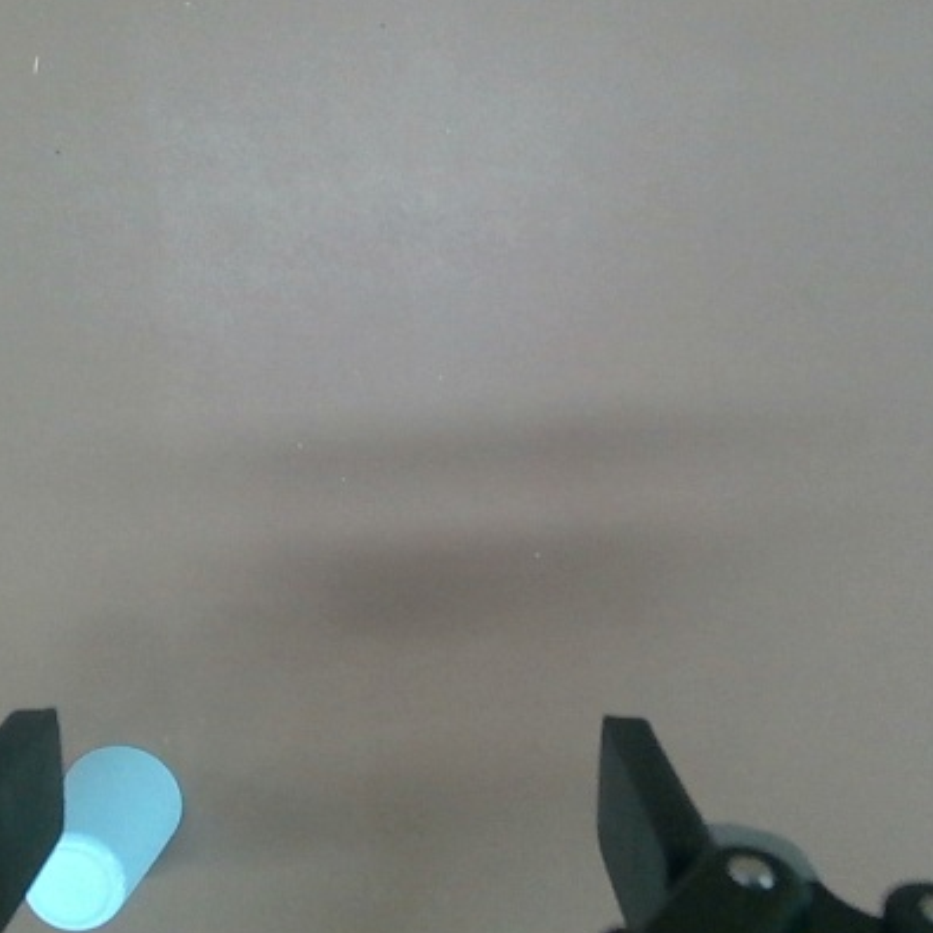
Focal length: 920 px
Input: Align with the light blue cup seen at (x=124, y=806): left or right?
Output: For the light blue cup seen at (x=124, y=806), it's left.
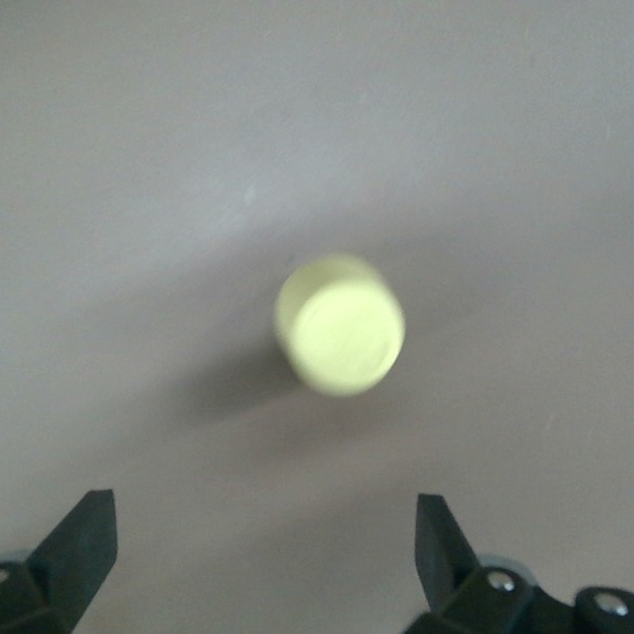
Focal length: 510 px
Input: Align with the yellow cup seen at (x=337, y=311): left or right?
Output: For the yellow cup seen at (x=337, y=311), it's right.
